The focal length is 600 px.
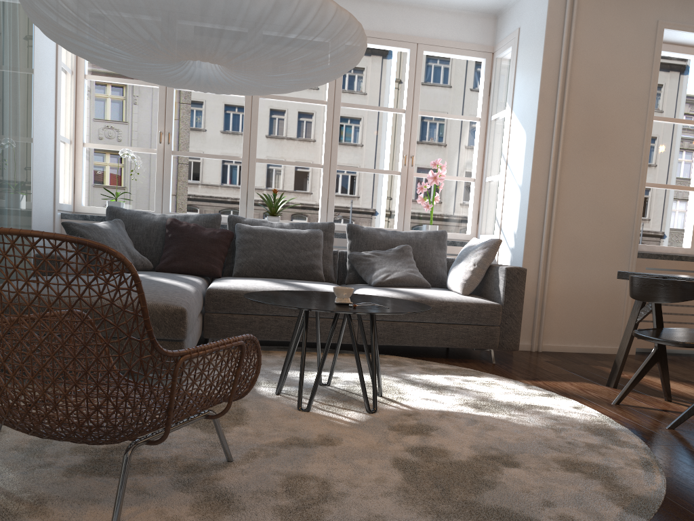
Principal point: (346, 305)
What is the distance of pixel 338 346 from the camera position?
2952 millimetres

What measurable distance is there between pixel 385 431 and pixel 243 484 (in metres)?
0.74

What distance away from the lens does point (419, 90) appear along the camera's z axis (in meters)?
5.21

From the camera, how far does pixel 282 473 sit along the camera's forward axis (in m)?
1.87

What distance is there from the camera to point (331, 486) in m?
1.81

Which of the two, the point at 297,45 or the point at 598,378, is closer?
the point at 297,45

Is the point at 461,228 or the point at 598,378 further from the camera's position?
the point at 461,228

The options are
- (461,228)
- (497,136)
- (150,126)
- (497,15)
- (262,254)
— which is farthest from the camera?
(150,126)

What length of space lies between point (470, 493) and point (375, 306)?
0.95 m

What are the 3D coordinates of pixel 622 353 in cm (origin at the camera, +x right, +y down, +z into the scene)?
(159, 28, 346)

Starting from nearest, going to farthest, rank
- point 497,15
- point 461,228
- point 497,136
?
point 497,15, point 497,136, point 461,228

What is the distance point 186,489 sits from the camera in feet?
5.60

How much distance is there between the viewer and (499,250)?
496 cm

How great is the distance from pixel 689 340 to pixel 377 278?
205cm

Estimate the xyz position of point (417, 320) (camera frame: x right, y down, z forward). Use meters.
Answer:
(0.46, 0.10, 3.86)

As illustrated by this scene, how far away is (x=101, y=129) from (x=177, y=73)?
2436 inches

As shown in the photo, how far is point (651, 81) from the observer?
4532 millimetres

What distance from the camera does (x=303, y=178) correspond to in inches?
2298

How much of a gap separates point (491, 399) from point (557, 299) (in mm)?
1953

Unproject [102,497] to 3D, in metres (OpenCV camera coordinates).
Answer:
(-0.66, 0.52, 1.62)

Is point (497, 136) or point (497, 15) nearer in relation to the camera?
point (497, 15)

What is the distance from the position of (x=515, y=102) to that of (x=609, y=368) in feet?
7.29

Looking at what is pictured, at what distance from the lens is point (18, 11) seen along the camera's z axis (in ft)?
11.6
